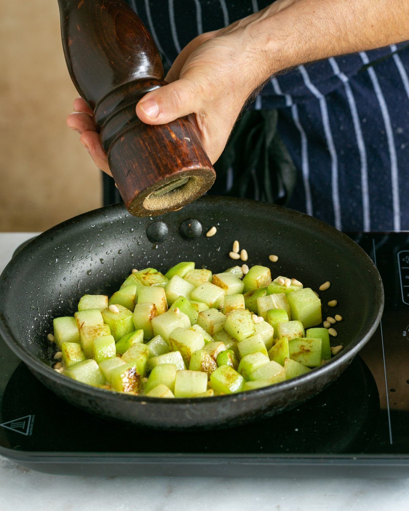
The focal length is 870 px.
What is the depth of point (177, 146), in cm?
55.0
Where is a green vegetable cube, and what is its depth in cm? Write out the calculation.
Location: (185, 343)
Endpoints: (169, 336), (201, 349)
Size in the image = sqrt((201 - 169)**2 + (349 - 336)**2) = 35 px
Real size ~ 2.4 cm
Distance from the camera = focal length * real size / size in the image = 870 * 2.4 / 35 = 59.7 cm
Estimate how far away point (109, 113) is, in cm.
56.3
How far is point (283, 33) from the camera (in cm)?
68.8
